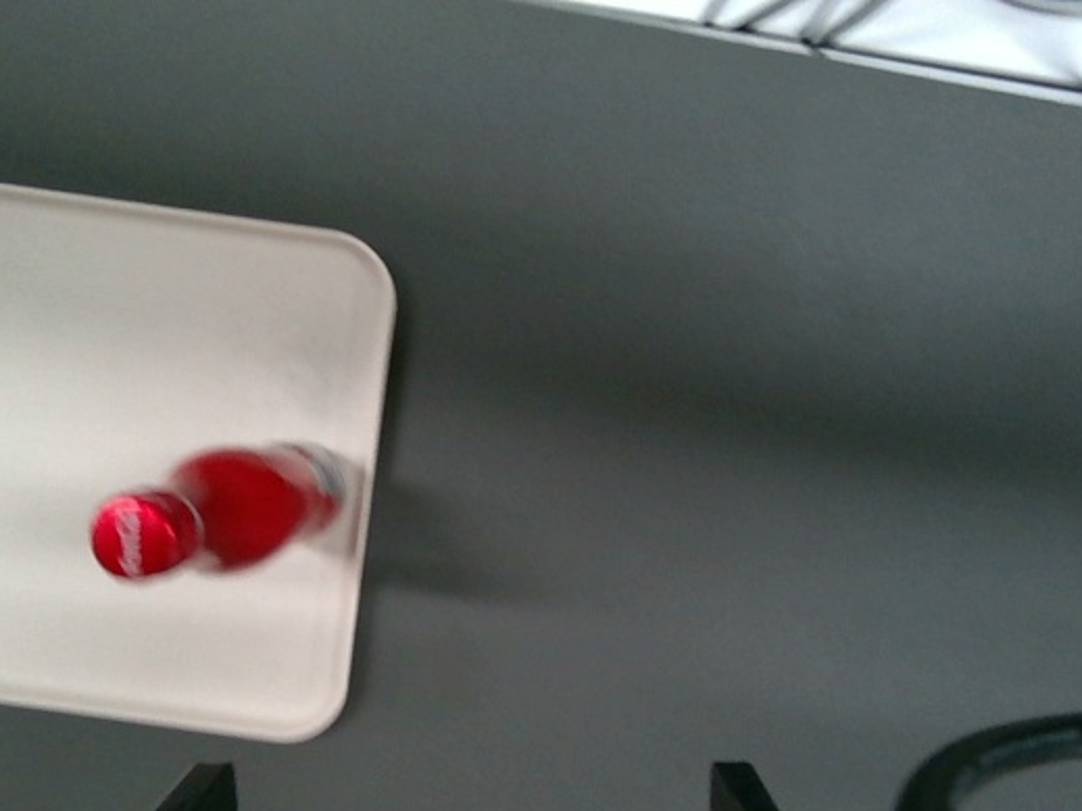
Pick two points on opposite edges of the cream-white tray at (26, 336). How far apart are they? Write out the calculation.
Actual size ≈ 27.6 cm
Edge pixels: (53, 709), (124, 206)
Size in pixels = √((124 − 53)² + (709 − 206)²) = 508 px
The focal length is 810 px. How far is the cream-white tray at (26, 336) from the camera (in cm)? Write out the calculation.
Depth = focal length × actual size ÷ size in pixels = 810 × 27.6 ÷ 508 = 44.0 cm
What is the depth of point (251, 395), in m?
0.429
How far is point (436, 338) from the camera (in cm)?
42.7
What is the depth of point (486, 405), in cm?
43.1
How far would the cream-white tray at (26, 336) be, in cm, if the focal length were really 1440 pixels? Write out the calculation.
Depth = focal length × actual size ÷ size in pixels = 1440 × 27.6 ÷ 508 = 78.2 cm
